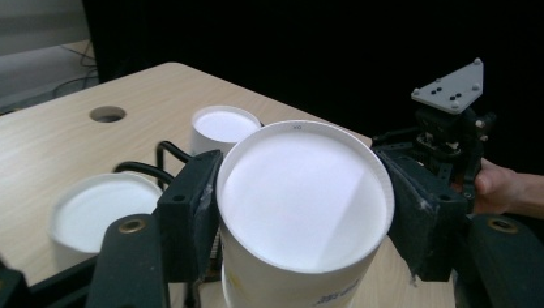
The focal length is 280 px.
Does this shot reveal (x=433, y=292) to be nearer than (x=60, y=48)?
Yes

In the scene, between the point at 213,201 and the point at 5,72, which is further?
the point at 5,72

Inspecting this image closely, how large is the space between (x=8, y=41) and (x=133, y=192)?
5.683ft

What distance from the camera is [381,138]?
34.1 centimetres

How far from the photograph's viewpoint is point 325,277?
0.227 feet

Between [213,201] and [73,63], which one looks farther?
[73,63]

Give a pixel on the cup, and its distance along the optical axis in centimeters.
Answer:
(305,197), 8.4 centimeters

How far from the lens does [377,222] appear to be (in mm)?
79

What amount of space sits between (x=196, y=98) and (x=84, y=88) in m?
1.523

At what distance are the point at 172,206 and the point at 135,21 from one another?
1.494 metres

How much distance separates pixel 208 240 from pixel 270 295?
0.023m

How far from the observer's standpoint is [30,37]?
139.0 centimetres

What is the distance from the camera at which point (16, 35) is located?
133.8 centimetres

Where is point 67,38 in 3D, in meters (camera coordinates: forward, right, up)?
(1.542, -1.128, 0.636)

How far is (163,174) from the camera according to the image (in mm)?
179

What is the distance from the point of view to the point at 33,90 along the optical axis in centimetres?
154.1

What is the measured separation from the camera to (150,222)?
68mm

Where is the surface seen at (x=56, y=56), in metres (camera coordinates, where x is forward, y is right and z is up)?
(1.599, -1.229, 0.555)
